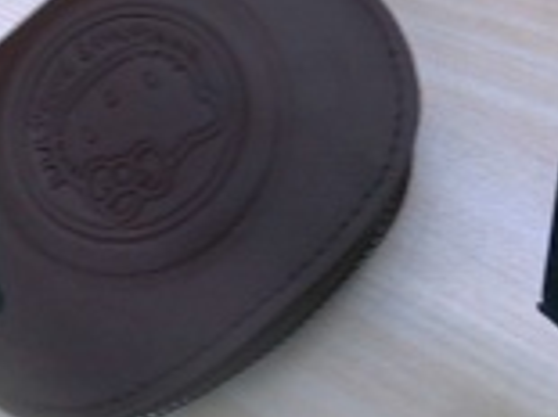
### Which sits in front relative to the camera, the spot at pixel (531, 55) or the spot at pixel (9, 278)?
the spot at pixel (9, 278)

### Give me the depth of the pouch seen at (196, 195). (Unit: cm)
14.7cm

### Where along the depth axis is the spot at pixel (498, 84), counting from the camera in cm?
17.3cm

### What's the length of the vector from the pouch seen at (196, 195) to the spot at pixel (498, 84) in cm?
7.2cm

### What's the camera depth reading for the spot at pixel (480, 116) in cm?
17.2cm

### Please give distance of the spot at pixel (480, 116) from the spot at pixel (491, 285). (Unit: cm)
3.6cm

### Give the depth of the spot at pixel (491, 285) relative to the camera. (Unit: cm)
16.4cm

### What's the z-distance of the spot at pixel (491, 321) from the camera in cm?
16.2cm

